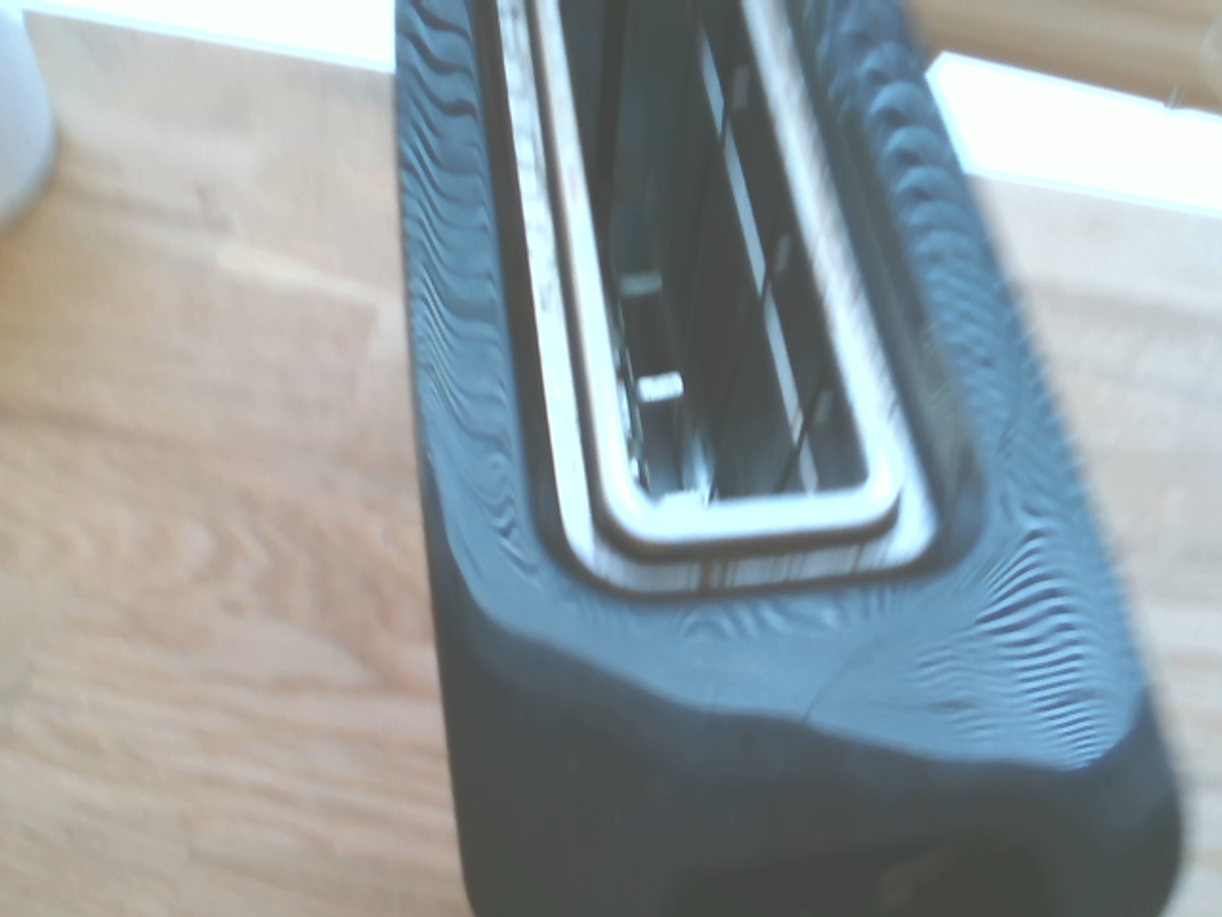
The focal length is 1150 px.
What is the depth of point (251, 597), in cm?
28.6
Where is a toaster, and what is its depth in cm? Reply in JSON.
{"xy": [766, 631], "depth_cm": 13.1}
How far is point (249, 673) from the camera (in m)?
0.277
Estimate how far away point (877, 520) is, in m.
0.143
